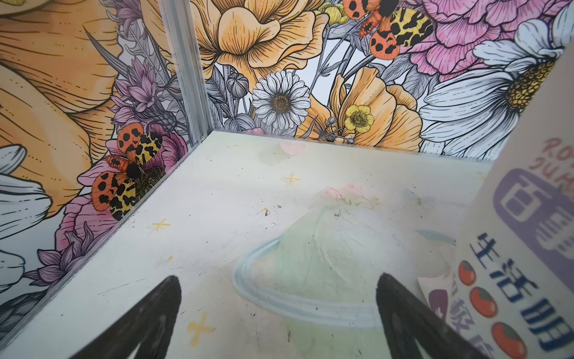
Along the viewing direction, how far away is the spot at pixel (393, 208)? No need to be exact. Around 0.29 meters
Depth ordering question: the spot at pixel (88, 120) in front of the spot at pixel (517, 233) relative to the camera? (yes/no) No
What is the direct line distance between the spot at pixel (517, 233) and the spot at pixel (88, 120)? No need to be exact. Around 0.41 meters
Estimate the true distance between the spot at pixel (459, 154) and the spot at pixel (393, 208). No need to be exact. Around 0.26 meters
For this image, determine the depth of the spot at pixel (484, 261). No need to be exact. Around 0.12 meters
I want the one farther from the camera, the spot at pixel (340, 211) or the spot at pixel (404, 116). The spot at pixel (404, 116)
